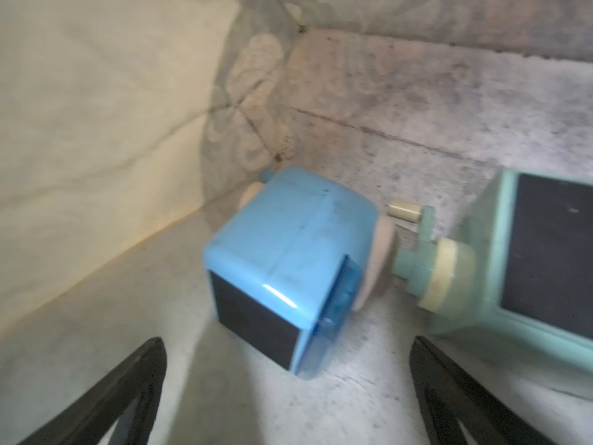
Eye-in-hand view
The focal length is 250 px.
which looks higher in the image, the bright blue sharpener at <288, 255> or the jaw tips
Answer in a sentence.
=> The bright blue sharpener at <288, 255> is higher in the image.
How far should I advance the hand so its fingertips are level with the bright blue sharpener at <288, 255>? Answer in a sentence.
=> Looking down the gripper's axis, the fingertips are behind the bright blue sharpener at <288, 255> by 2.2 cm.
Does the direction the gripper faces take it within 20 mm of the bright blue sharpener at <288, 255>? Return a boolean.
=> False
